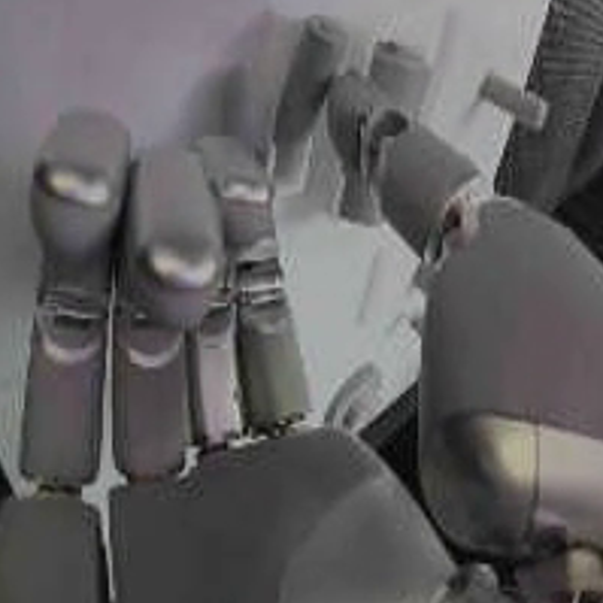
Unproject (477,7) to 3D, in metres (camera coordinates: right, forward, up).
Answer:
(0.106, 0.199, 0.136)

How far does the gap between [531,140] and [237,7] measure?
0.383m

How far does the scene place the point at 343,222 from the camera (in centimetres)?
21.6

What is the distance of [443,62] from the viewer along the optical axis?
201mm

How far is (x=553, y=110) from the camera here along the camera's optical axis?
392 millimetres

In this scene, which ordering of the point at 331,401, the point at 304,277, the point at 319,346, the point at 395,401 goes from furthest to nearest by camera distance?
the point at 395,401
the point at 331,401
the point at 319,346
the point at 304,277

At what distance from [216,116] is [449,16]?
141mm

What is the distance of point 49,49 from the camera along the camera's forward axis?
0.291 ft

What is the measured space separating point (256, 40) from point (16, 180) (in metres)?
0.087

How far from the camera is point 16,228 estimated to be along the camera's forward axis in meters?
0.108

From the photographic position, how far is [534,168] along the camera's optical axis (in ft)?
1.432

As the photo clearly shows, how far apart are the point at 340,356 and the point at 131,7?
0.783ft

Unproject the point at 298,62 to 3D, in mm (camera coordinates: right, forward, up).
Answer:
(-1, 133, 68)

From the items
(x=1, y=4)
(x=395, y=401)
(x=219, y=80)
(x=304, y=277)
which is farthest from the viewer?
(x=395, y=401)

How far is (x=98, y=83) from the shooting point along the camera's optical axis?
4.03 inches

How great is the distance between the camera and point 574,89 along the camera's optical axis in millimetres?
426

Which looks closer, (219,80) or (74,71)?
(74,71)

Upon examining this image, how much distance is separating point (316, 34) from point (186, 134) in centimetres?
5.3

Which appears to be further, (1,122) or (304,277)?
(304,277)

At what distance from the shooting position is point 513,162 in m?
0.366

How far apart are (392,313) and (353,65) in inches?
7.61

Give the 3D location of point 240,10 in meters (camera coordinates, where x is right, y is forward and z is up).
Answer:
(-0.021, 0.118, 0.076)
